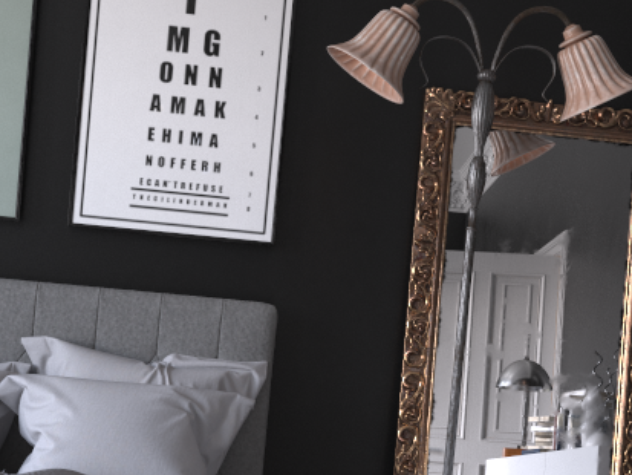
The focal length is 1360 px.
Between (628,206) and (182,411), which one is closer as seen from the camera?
(182,411)

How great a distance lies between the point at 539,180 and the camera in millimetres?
5341

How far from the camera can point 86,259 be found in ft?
17.3

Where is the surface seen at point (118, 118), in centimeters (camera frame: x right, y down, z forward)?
(-75, -45, 524)

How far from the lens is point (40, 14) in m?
5.27

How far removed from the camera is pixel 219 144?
5.26 m

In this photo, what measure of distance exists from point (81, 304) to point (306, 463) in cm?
107

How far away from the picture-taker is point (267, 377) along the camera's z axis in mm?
5160

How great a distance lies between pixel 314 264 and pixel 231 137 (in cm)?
58

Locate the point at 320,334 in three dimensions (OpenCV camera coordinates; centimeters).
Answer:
(2, 38, 532)

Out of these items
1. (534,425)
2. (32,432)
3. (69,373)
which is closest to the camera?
(32,432)

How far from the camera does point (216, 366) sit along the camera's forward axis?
507 centimetres

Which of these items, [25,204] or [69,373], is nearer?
[69,373]

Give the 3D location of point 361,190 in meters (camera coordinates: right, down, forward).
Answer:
(0.18, -0.18, 5.35)

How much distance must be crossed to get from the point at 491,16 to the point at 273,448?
74.9 inches

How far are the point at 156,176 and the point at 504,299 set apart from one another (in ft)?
4.67

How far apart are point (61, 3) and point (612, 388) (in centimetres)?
259

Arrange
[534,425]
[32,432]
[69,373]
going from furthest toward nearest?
[534,425], [69,373], [32,432]

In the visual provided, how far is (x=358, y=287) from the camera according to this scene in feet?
17.5

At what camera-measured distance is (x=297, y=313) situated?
209 inches

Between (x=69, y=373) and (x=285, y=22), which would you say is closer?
(x=69, y=373)

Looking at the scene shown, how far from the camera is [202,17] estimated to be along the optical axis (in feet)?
17.3

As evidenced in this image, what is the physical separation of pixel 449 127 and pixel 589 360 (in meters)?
1.06
